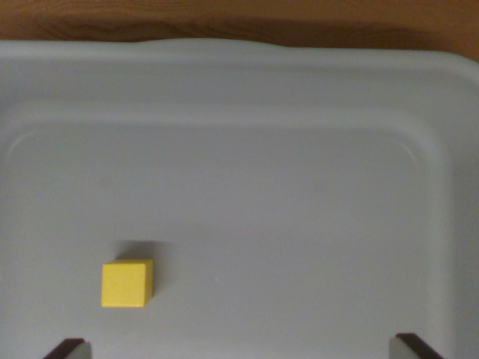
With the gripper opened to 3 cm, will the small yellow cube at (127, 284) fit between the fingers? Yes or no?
No.
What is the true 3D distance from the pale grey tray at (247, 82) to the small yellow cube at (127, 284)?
25.2 cm.
